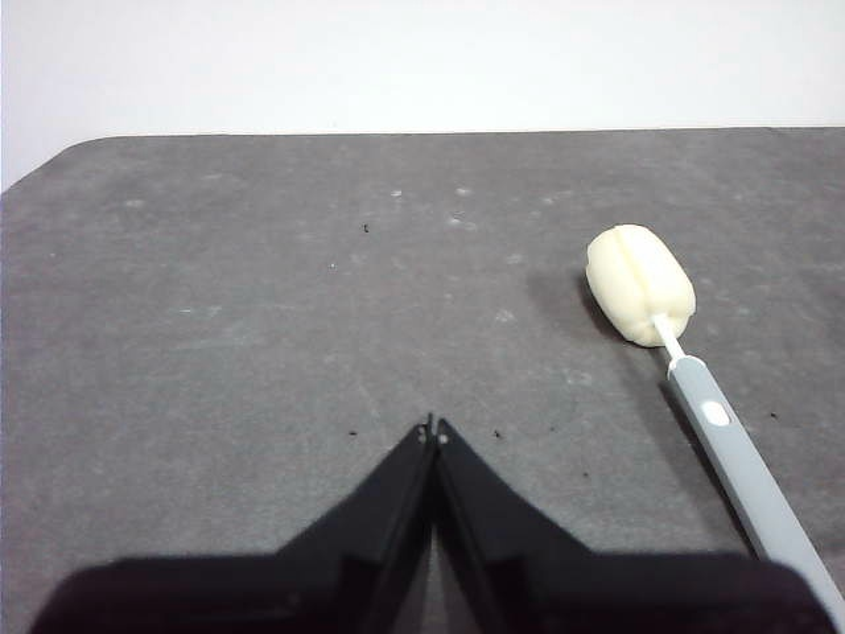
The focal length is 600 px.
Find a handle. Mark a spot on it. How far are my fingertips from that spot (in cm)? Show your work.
Where the fingertips would meet: pixel (432, 439), depth ≈ 13.3 cm
Handle: pixel (779, 538), depth ≈ 23.5 cm
Forward = object depth - fingertip depth = 23.5 - 13.3 = 10.2 cm
Right of the fingertips ≈ 13.5 cm
Down from the fingertips ≈ 5.9 cm
Straight-line distance = √(forward² + right² + down²) = √(10.2² + 13.5² + 5.9²) = 17.9 cm
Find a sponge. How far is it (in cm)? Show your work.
Location: (638, 280)
Edges: (603, 308), (676, 262)
Apparent size = √((676 - 603)² + (308 - 262)²) = 86 px
Real size ≈ 5.1 cm
Distance from the camera = focal length × real size / apparent size = 600 × 5.1 / 86 = 35.6 cm
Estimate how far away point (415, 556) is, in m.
0.105
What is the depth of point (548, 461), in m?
0.285
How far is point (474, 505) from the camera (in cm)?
9.1
